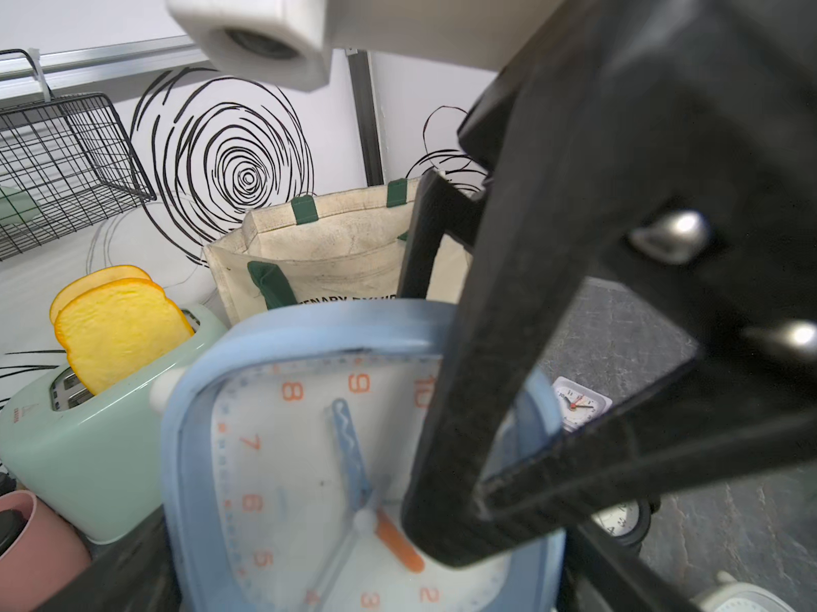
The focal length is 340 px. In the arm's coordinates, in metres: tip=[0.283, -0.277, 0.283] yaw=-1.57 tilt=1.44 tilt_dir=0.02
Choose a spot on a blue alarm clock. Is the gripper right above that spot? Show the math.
Blue alarm clock: at (295, 449)
Spot straight below the gripper: (369, 503)
Error right in the picture: about -0.012 m
Error up in the picture: about -0.001 m
Picture right, in the arm's axes = (cos(yaw), sin(yaw)) = (cos(-1.57), sin(-1.57)) = (0.001, -1.000)
Picture up, in the arm's axes = (-sin(yaw), cos(yaw)) = (1.000, 0.001)
Move = error right * picture right + error up * picture up = -0.012 * (0.001, -1.000) + (-0.001) * (1.000, 0.001) = (-0.001, 0.012) m
New position = tip + move = (0.283, -0.277) + (-0.001, 0.012) = (0.282, -0.265) m
Length of the move = sqrt((-0.001)^2 + 0.012^2) = 0.012 m
Lined up (within 0.02 m)? 0.012 < 0.02, so yes
